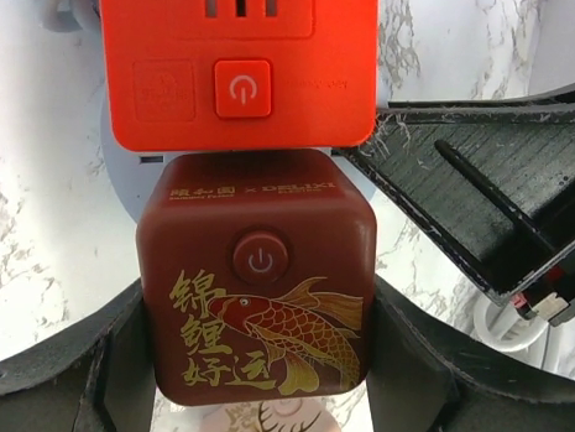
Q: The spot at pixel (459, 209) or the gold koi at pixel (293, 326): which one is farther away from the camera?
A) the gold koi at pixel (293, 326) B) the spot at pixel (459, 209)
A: B) the spot at pixel (459, 209)
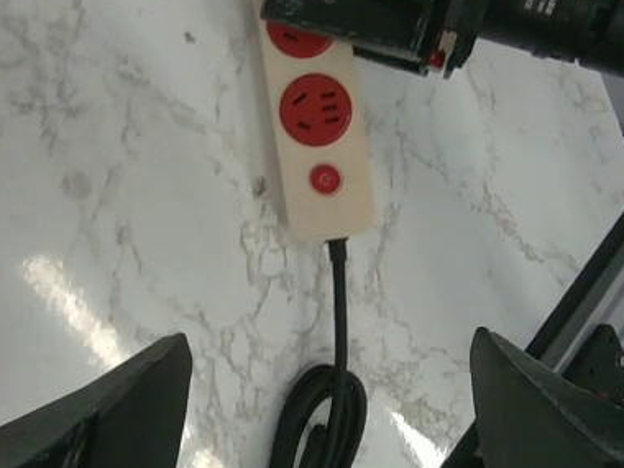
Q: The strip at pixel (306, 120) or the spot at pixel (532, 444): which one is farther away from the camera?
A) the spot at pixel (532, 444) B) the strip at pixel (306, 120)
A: B) the strip at pixel (306, 120)
